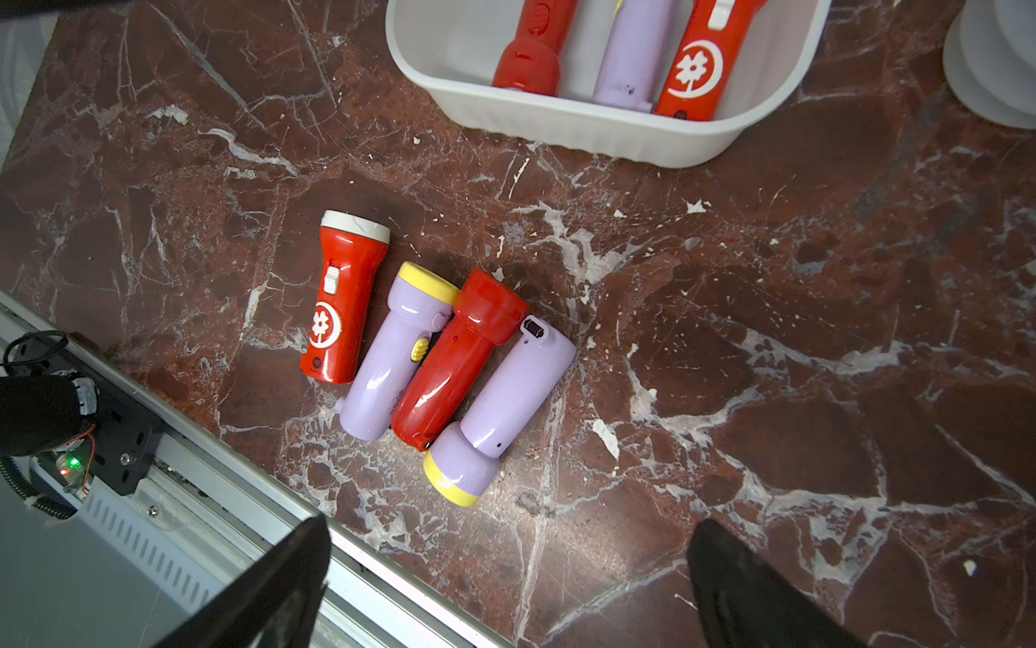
**A lid slides in horizontally and hides the lilac flashlight at x=462, y=460 only after hiding the emblem red flashlight at x=714, y=25. From which side of the image does it enter: right or left?**
Right

**A robot computes the horizontal offset from the lilac flashlight at x=462, y=460 to the emblem red flashlight at x=714, y=25 in image pixels, with x increasing rightward. Is that offset negative or positive?**
Positive

